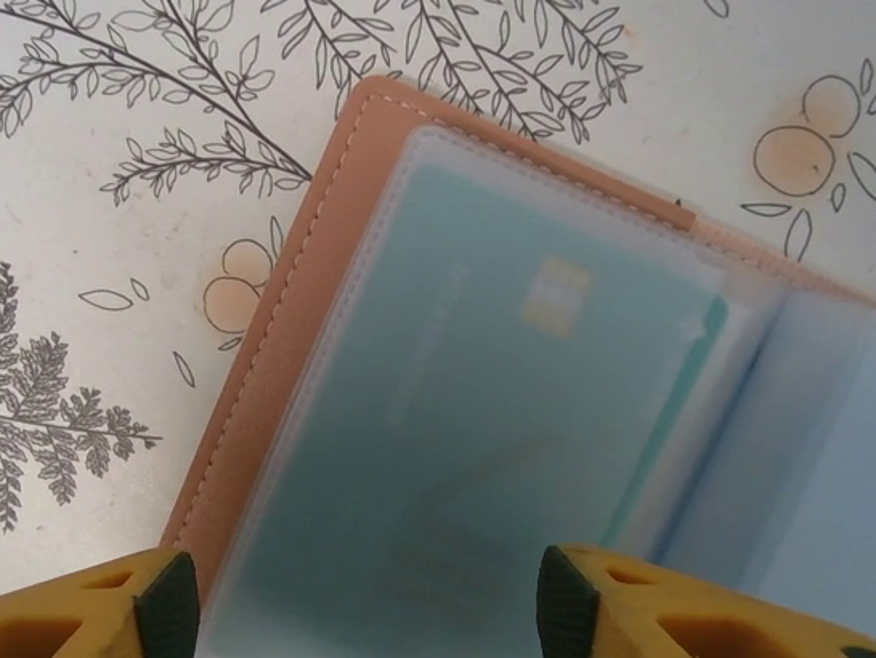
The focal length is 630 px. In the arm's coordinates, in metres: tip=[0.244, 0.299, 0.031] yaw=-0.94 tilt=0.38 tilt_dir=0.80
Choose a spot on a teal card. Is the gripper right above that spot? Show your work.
Teal card: at (491, 429)
Where the gripper would land: (372, 550)
Error right in the image ≈ 0.019 m
Error up in the image ≈ 0.021 m
Image right, in the arm's axes = (cos(yaw), sin(yaw)) = (cos(-0.94), sin(-0.94)) = (0.590, -0.808)
Image up, in the arm's axes = (-sin(yaw), cos(yaw)) = (0.808, 0.590)
Move = error right × image right + error up × image up = 0.019 × (0.590, -0.808) + 0.021 × (0.808, 0.590) = (0.028, -0.003) m
Goal = tip + move = (0.244, 0.299) + (0.028, -0.003) = (0.272, 0.296) m
Length of the move = √(0.028² + (-0.003)²) = 0.028 m
Lined up (within 0.02 m)? 0.028 ≥ 0.02, so no
